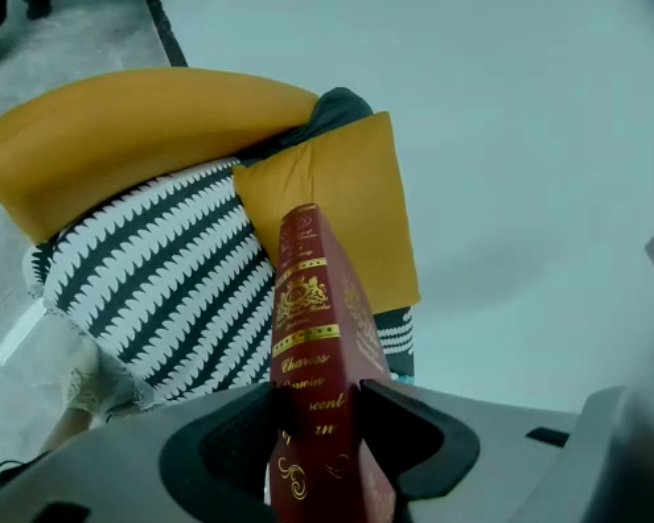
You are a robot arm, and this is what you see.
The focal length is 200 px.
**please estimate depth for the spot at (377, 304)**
about 18.1 in

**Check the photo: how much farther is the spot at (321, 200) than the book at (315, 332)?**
about 10.2 in

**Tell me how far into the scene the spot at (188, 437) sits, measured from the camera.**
about 1.3 in

